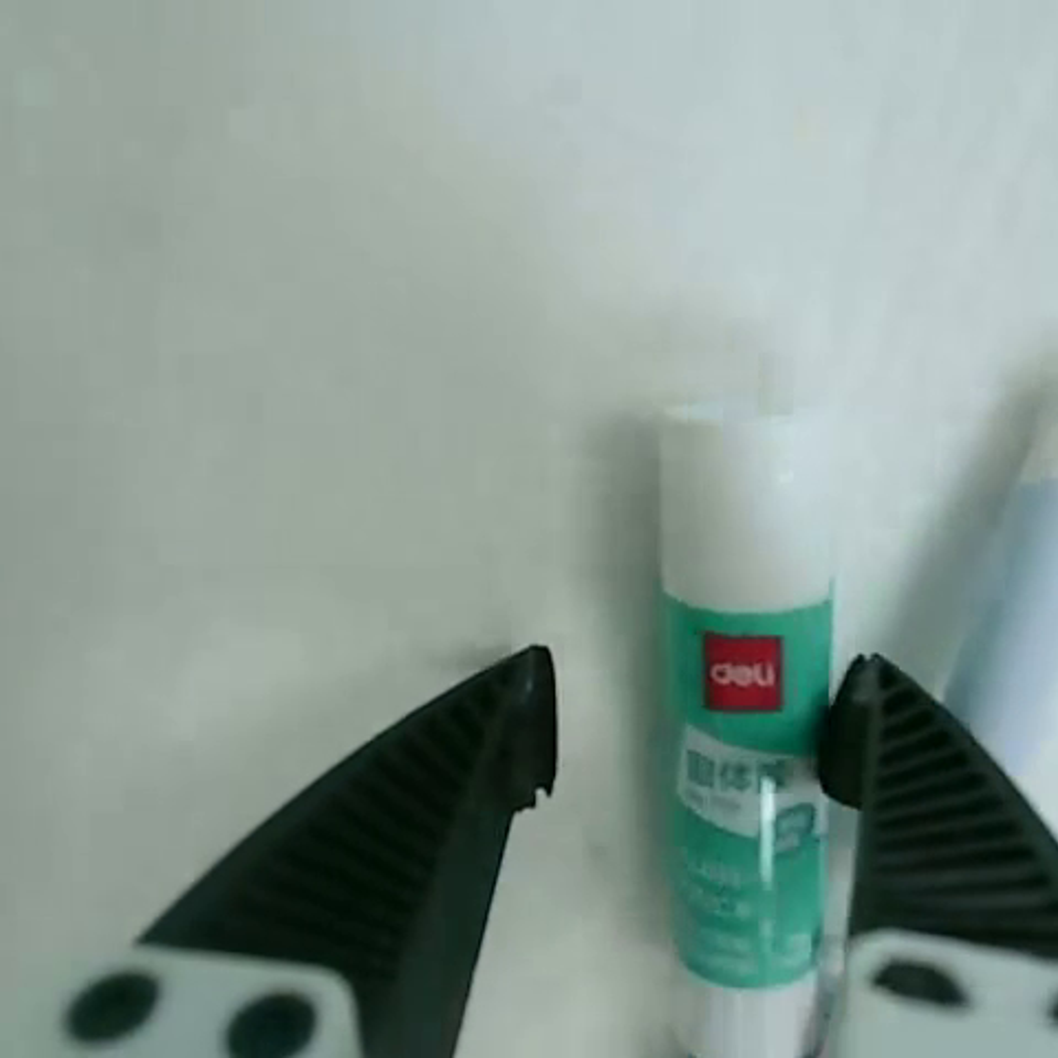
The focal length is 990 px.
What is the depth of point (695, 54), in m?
0.12
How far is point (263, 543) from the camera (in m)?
0.13
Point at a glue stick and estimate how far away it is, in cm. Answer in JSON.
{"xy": [746, 556], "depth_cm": 12.0}
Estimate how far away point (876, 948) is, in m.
0.08
